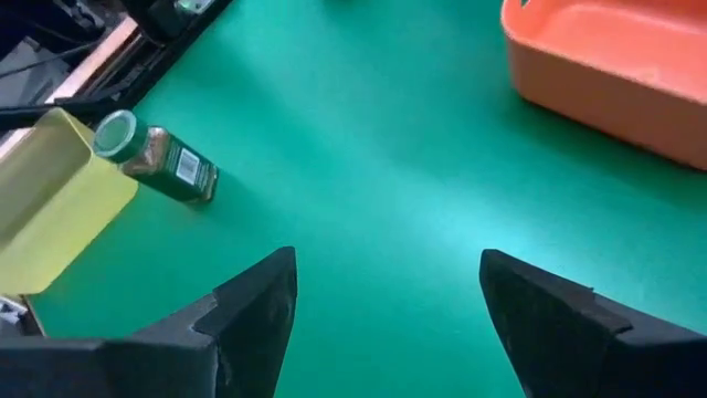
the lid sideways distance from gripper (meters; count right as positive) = -0.20
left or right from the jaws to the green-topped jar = left
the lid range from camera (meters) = 0.29
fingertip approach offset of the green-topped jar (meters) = 0.20
